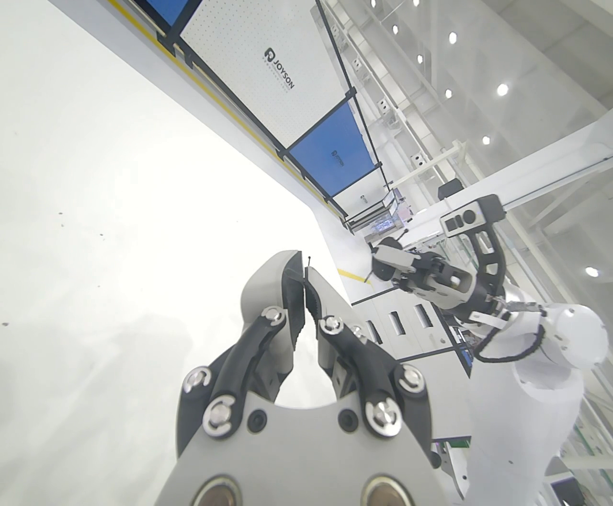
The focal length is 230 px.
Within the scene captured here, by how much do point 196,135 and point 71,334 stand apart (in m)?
0.363

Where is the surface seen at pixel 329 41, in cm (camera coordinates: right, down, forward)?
(23.3, -183.0, 173.8)

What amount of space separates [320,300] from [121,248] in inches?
8.12

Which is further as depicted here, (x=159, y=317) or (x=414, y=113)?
(x=414, y=113)

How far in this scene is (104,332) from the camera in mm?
167

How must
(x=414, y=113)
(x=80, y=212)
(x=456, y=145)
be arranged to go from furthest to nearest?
1. (x=414, y=113)
2. (x=456, y=145)
3. (x=80, y=212)

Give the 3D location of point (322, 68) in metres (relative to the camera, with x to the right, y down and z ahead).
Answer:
(0.175, -1.610, 1.751)

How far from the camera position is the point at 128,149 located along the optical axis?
0.832 ft

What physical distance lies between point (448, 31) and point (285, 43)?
3.334 metres

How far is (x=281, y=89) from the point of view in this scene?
1824 mm

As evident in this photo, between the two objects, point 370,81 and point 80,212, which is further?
point 370,81

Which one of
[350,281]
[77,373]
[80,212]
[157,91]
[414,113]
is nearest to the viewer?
[77,373]

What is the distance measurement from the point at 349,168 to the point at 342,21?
401.1 cm

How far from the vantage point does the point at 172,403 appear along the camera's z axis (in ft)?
0.604

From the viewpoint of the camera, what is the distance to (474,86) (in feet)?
10.319

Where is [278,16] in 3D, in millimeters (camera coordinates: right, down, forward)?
(-154, -1652, 1390)

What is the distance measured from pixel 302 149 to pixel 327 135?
0.307 metres

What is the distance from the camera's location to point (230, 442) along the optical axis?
55mm

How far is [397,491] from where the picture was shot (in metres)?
0.046

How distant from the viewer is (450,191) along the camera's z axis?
3371 mm

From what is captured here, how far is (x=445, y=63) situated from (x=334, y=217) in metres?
3.069

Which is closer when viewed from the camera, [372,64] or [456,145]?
[456,145]

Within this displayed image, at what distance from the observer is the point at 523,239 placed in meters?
3.580
